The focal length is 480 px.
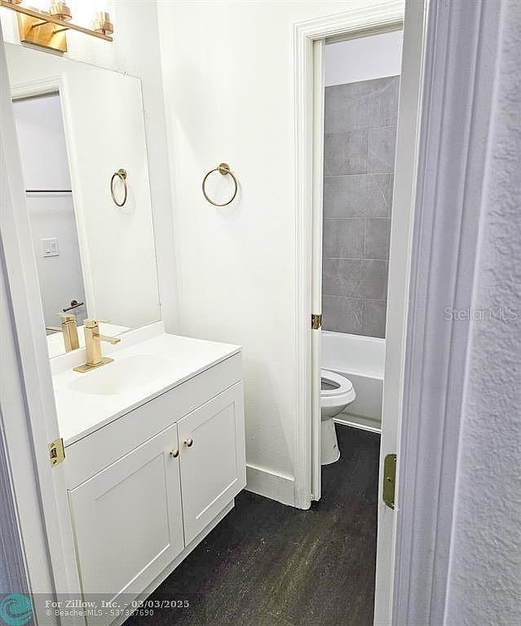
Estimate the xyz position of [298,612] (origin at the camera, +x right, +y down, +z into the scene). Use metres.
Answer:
(0.13, 1.05, 1.68)

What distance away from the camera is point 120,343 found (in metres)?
2.03

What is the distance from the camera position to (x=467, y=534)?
1.64ft

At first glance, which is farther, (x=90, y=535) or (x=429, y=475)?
(x=90, y=535)

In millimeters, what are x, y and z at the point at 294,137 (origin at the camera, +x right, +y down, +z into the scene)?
(133, -684, 1868)

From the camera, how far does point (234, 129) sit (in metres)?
2.00

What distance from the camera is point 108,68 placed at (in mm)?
1894

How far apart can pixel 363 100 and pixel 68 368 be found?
242 cm

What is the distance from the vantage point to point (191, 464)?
5.84ft

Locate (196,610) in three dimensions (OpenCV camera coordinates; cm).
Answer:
(-23, 106, 170)

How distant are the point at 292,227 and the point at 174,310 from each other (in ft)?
2.44

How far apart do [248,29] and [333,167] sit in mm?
1455

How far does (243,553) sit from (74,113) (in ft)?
6.09

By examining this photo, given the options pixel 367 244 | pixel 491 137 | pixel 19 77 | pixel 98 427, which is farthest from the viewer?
pixel 367 244

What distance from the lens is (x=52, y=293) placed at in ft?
5.97

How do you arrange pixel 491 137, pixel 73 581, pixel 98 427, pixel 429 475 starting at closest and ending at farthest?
1. pixel 491 137
2. pixel 429 475
3. pixel 73 581
4. pixel 98 427

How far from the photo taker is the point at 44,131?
5.72 ft

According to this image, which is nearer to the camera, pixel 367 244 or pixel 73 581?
pixel 73 581

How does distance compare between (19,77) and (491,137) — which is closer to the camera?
(491,137)

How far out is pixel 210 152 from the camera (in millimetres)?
2074

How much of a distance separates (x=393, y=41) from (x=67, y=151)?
2.16 metres

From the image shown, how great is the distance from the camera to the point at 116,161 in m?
1.98

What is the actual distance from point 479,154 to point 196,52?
6.25 feet
